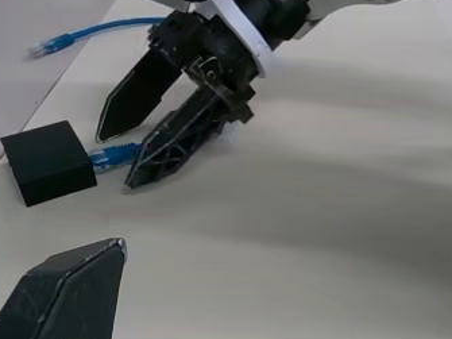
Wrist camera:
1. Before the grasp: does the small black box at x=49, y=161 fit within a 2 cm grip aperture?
nope
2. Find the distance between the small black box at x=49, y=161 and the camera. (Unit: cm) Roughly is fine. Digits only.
32
